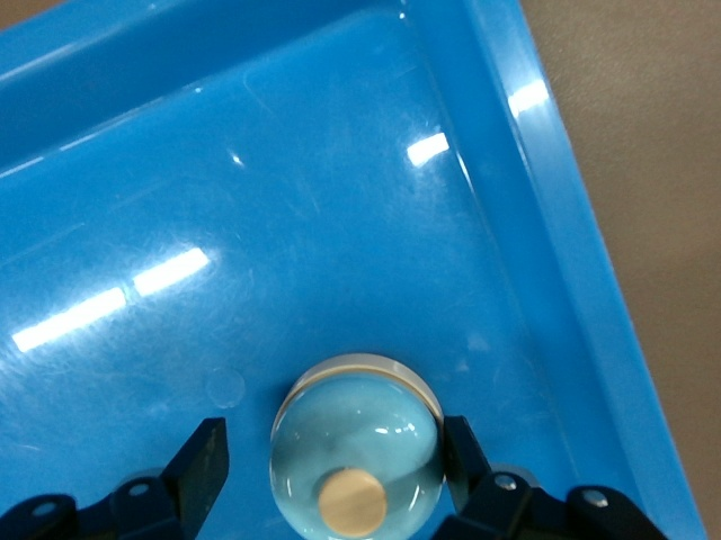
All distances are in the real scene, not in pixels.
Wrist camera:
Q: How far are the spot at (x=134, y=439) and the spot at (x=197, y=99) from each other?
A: Around 13.4 centimetres.
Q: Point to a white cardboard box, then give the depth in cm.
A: Can't see any white cardboard box.
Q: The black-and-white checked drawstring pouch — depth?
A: Not found.
